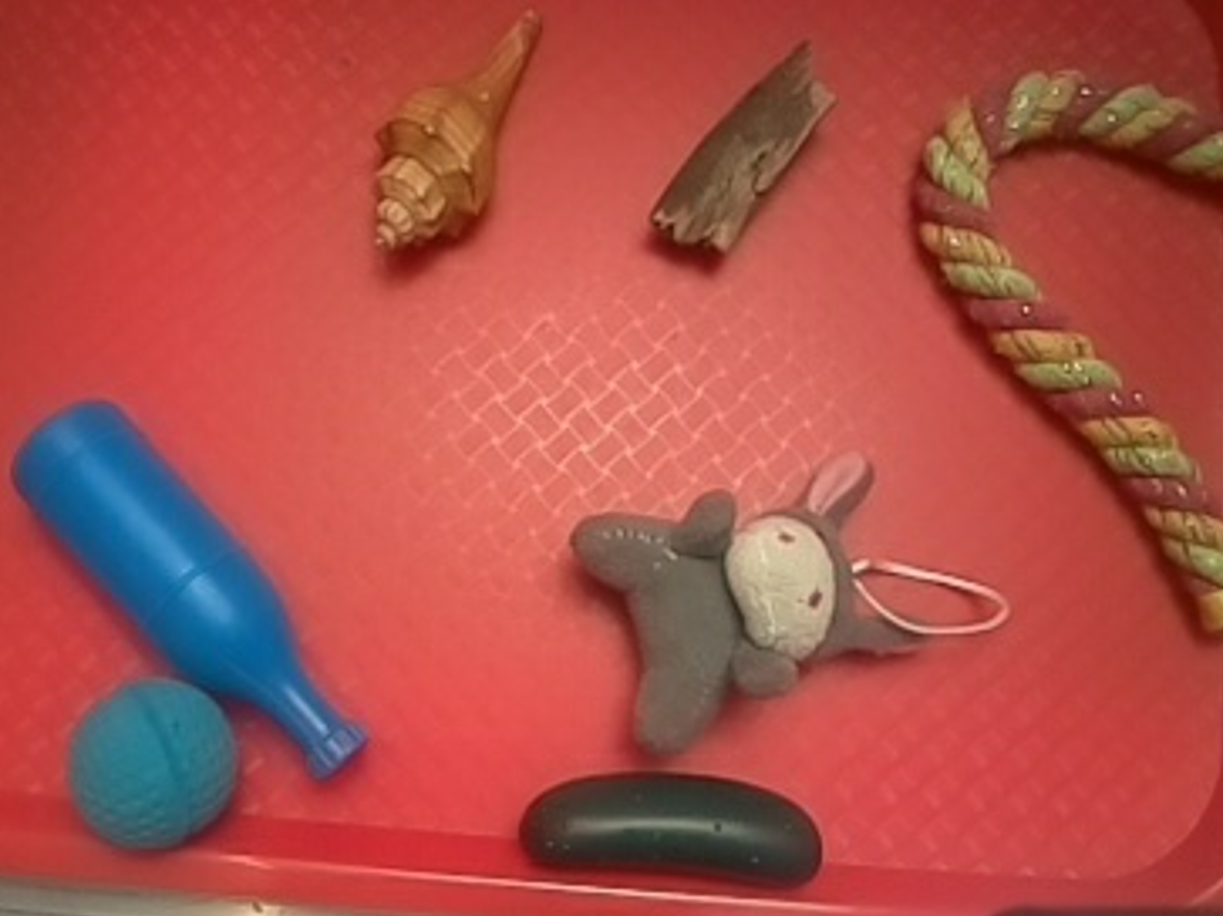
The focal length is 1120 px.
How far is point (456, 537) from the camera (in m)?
0.291
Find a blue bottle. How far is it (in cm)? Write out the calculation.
Location: (183, 577)
Edges: (44, 423), (346, 763)
Size in the image = √((346 - 44)² + (763 - 423)²) = 455 px
Physical size ≈ 11.2 cm
Depth = focal length × physical size / size in the image = 1120 × 11.2 / 455 = 27.6 cm
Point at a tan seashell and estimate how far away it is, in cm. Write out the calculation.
Location: (449, 139)
Edges: (397, 114), (497, 144)
Size in the image = √((497 - 397)² + (144 - 114)²) = 104 px
Physical size ≈ 2.7 cm
Depth = focal length × physical size / size in the image = 1120 × 2.7 / 104 = 29.1 cm
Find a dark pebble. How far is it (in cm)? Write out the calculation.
Location: (672, 830)
Edges: (528, 812), (820, 837)
Size in the image = √((820 - 528)² + (837 - 812)²) = 293 px
Physical size ≈ 7.0 cm
Depth = focal length × physical size / size in the image = 1120 × 7.0 / 293 = 26.8 cm
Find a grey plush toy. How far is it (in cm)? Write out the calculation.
Location: (736, 594)
Edges: (718, 496), (782, 691)
Size in the image = √((782 - 718)² + (691 - 496)²) = 205 px
Physical size ≈ 4.8 cm
Depth = focal length × physical size / size in the image = 1120 × 4.8 / 205 = 26.2 cm
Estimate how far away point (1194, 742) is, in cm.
27.7
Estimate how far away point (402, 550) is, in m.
0.292
